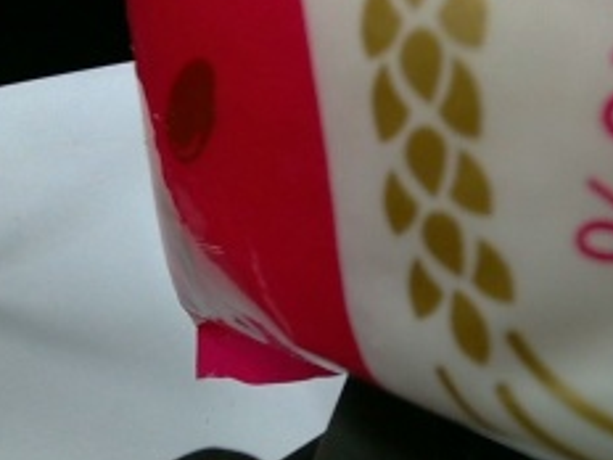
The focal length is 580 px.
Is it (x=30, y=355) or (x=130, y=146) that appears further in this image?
(x=130, y=146)

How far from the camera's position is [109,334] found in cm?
22.7

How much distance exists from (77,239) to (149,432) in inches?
4.34

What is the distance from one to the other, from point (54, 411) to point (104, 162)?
14.8 cm

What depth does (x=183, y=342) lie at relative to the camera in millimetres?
221

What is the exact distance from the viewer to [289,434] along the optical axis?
18.8 centimetres

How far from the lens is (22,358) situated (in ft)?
0.73

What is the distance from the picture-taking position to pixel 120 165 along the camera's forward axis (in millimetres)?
314

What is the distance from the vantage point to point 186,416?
19.7 centimetres

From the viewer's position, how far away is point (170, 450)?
0.19 meters

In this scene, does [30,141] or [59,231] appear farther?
[30,141]

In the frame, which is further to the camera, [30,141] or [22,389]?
[30,141]

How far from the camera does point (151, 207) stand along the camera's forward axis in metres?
0.28

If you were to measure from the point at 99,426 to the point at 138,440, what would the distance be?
15 mm

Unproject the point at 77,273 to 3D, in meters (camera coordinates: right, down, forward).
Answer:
(-0.093, 0.018, 0.254)

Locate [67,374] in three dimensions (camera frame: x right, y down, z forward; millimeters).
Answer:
(-82, 51, 215)

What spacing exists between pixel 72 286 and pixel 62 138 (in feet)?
0.39
